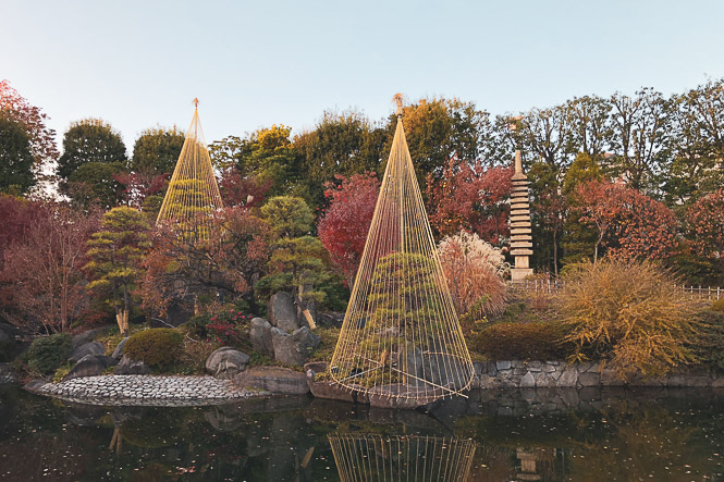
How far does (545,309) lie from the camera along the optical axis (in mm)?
11430

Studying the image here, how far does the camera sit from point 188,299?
12.2 metres

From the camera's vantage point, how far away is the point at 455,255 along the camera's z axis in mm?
11383

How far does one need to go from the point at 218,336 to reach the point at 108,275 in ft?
9.71

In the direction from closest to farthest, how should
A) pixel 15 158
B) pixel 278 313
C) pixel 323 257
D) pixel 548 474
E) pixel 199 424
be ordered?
pixel 548 474 → pixel 199 424 → pixel 278 313 → pixel 323 257 → pixel 15 158

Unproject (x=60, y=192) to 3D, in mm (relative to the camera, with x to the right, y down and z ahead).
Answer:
(-11439, -1858, 19156)

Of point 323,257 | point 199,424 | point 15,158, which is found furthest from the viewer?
point 15,158

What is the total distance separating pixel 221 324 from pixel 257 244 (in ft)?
6.07

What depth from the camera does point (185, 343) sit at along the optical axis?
34.9 feet

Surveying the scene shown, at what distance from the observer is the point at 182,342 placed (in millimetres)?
10492

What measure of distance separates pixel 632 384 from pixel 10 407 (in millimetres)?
11135

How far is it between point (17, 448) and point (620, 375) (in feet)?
31.7

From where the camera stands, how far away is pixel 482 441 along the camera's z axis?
22.0 feet

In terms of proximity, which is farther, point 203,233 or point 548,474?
point 203,233

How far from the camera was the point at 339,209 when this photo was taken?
1238cm

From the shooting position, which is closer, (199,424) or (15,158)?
(199,424)

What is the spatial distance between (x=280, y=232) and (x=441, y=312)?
13.3 feet

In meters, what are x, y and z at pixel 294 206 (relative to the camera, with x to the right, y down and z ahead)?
(-1.45, -0.75, 10.86)

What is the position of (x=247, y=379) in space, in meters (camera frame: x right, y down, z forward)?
(-2.13, 2.58, 9.42)

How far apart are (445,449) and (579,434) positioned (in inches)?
78.2

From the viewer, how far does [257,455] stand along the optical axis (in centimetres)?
620

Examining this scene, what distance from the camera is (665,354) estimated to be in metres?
8.80

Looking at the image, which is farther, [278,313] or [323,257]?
[323,257]
